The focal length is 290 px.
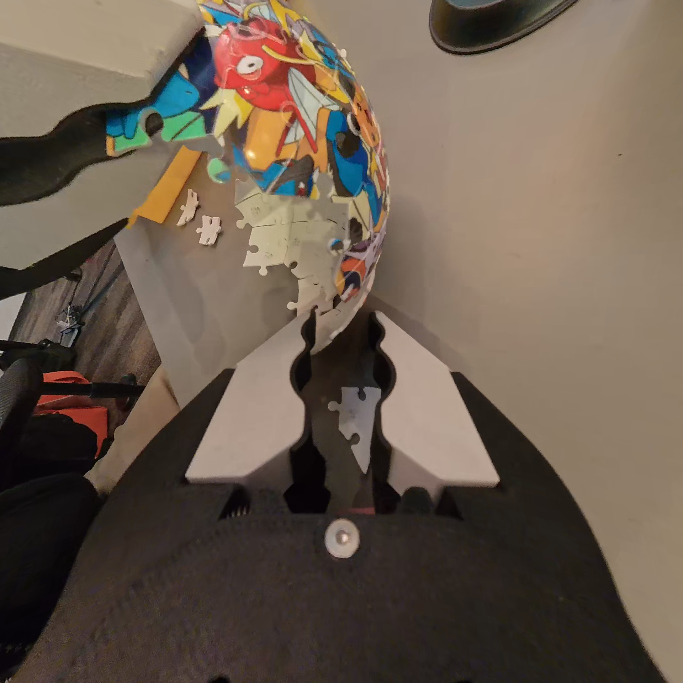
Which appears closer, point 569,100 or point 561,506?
point 561,506

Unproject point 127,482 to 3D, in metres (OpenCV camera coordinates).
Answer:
(-0.046, 0.030, 0.061)

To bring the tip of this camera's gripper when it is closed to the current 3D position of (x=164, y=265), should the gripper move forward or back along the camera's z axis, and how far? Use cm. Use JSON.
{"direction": "forward", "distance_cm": 16.2}

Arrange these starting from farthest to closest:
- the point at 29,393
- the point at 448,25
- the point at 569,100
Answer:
the point at 29,393, the point at 448,25, the point at 569,100

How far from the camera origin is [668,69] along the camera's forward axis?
10.5cm

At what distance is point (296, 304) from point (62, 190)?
0.395 ft

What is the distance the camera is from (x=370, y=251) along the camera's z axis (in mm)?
99

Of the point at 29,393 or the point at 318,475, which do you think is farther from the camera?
the point at 29,393

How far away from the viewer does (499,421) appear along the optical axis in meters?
0.077

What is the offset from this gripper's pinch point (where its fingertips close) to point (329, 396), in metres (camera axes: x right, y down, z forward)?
(-0.007, 0.046, 0.011)

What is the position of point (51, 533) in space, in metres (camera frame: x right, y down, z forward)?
(-0.215, 0.143, 0.213)

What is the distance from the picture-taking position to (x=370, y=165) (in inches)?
3.42

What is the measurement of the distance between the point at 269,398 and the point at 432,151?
155mm

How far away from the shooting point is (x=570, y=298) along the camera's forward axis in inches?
4.31

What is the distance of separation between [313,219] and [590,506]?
0.131 meters

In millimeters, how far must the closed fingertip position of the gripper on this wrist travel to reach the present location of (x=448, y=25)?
164

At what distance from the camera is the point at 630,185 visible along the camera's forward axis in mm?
105

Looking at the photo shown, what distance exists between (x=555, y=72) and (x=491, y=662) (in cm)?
19.7

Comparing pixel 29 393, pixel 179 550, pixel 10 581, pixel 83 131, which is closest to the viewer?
pixel 179 550

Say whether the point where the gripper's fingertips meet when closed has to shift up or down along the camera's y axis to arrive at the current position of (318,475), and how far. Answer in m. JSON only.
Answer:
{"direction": "down", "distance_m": 0.089}

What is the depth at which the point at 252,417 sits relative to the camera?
0.252 ft

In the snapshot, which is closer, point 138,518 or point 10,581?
point 138,518

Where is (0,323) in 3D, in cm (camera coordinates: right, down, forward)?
(-398.3, -20.5, 334.4)

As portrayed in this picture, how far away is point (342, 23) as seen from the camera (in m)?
0.214

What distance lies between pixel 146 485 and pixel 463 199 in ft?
0.532

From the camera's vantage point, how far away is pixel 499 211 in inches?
5.09

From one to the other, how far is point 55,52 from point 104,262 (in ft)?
11.008
